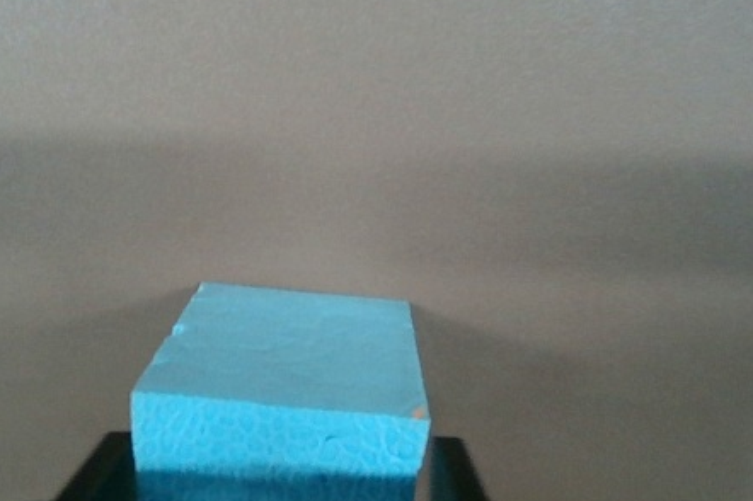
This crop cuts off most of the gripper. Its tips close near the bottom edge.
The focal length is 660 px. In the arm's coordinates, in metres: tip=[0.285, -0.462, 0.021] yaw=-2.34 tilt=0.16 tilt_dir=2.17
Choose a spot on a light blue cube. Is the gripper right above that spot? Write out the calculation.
Light blue cube: pixel (280, 466)
Where the gripper would land: (284, 483)
Offset right in the picture ≈ 0.003 m
Offset up in the picture ≈ 0.028 m
Picture right, in the arm's axes = (cos(yaw), sin(yaw)) = (cos(-2.34), sin(-2.34)) = (-0.696, -0.718)
Picture up, in the arm's axes = (-sin(yaw), cos(yaw)) = (0.718, -0.696)
Move = offset right × picture right + offset up × picture up = 0.003 × (-0.696, -0.718) + 0.028 × (0.718, -0.696) = (0.018, -0.022) m
Target = tip + move = (0.285, -0.462) + (0.018, -0.022) = (0.303, -0.484) m
Distance to move = √(0.018² + (-0.022)²) = 0.028 m
Lined up (within 0.02 m)? 0.028 ≥ 0.02, so no
